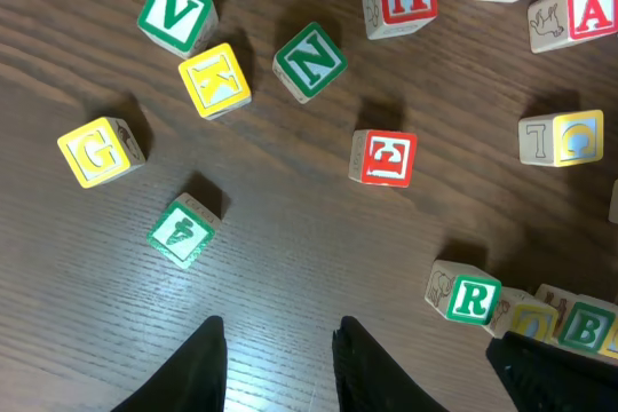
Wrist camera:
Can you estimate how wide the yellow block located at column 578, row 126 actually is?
approx. 2.9 cm
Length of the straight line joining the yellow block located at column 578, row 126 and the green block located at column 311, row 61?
approx. 15.9 cm
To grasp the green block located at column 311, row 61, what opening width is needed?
approx. 3.2 cm
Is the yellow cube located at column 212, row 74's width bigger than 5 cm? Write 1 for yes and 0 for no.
0
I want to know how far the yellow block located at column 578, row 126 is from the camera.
approx. 21.2 cm
